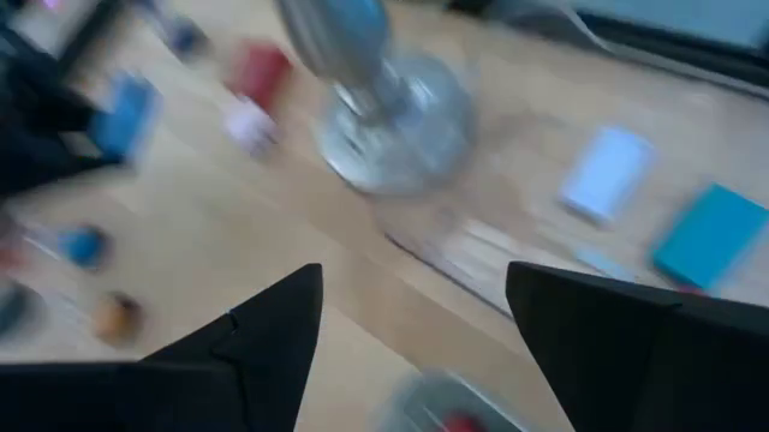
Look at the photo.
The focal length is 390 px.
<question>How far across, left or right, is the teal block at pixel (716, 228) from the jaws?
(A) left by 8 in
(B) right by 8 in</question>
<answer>B</answer>
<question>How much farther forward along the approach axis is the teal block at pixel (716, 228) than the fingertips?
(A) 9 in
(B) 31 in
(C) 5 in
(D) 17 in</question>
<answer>C</answer>
